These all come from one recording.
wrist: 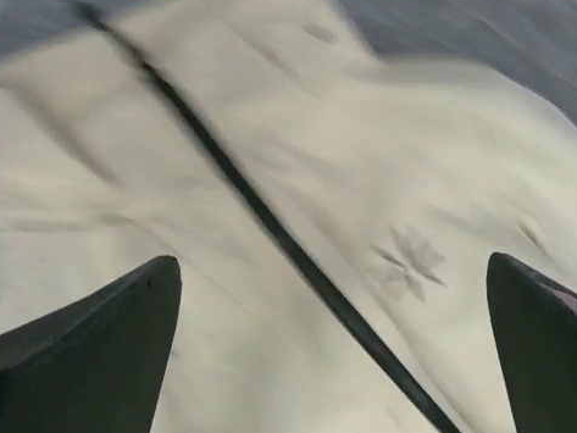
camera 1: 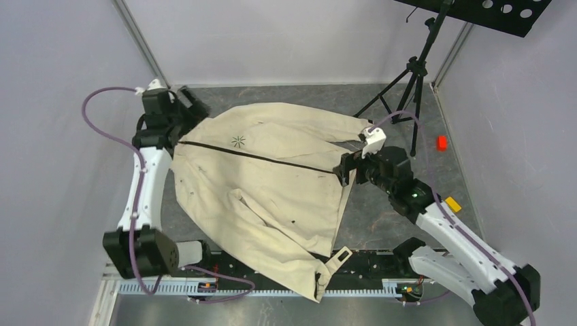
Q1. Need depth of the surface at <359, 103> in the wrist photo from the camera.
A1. Around 0.353 meters.

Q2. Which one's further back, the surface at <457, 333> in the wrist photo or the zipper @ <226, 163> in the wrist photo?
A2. The surface at <457, 333> in the wrist photo.

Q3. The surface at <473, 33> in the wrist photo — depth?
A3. Around 0.406 meters.

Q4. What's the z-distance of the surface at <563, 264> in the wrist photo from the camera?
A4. Around 0.405 meters.

